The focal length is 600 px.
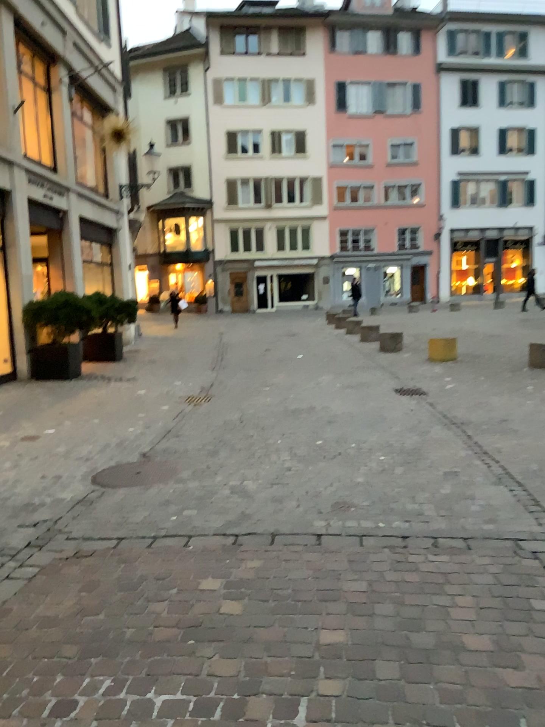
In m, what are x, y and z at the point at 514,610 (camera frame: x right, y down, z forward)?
(0.99, 1.04, 2.46)

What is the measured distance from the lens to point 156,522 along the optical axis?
359 cm

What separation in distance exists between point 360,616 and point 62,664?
1.16m

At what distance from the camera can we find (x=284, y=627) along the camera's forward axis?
238cm

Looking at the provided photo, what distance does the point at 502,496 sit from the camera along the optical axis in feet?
12.4

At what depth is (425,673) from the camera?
6.79ft

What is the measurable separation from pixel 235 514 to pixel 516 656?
1850mm

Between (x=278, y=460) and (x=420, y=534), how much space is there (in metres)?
1.70

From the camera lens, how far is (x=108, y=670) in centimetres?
218

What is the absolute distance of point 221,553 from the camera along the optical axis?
3.09 meters

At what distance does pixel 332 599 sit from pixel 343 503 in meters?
1.18

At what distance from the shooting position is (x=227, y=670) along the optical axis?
212 cm

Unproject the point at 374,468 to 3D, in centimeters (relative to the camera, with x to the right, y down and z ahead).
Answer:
(76, 83, 441)

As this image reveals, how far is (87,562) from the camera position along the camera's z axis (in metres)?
3.09

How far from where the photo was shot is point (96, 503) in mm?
4012

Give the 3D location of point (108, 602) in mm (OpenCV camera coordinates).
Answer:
(-726, 1095, 2674)
